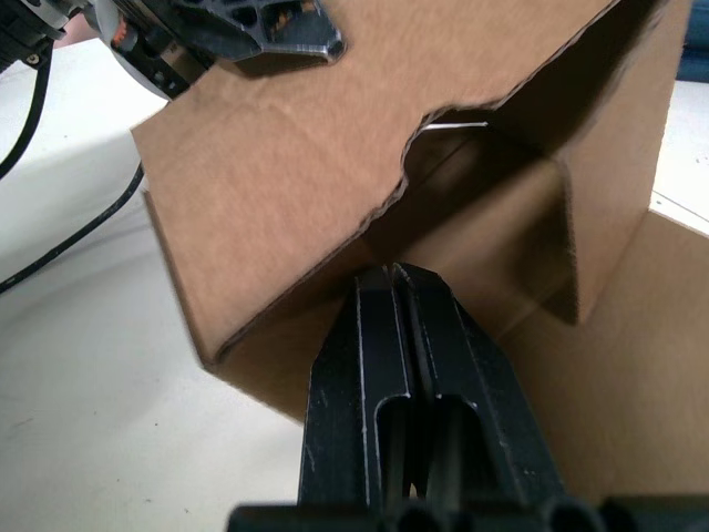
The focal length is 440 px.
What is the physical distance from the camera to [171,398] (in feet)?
0.60

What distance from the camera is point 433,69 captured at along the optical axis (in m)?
0.07

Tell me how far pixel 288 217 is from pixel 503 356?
41mm

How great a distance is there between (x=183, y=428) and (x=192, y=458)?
14 millimetres

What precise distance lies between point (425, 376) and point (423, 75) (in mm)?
51

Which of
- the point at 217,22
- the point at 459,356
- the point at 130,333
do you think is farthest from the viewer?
the point at 130,333

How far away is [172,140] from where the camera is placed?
10.6cm

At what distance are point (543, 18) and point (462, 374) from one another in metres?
0.06

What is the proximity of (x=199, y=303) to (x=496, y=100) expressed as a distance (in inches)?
2.23

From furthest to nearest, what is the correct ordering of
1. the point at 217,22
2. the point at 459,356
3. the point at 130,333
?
the point at 130,333 → the point at 217,22 → the point at 459,356

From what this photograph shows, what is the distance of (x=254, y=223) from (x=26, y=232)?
0.873ft

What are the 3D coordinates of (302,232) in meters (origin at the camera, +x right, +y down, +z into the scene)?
(-0.009, -0.005, 0.070)

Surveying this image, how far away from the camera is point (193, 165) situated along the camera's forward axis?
0.305 feet

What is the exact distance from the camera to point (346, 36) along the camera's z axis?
0.291 ft

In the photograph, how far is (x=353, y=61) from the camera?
8.5 centimetres

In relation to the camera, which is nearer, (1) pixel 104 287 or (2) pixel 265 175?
(2) pixel 265 175

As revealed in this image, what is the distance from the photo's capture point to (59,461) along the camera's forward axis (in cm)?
17.1

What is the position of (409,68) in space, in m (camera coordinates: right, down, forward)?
(0.010, -0.035, 0.078)

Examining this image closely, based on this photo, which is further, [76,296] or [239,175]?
[76,296]

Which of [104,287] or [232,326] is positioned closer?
[232,326]

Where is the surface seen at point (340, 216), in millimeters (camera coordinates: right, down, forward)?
(-2, -7, 69)

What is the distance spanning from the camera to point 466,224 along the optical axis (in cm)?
14.5

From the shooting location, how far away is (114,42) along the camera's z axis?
131 mm
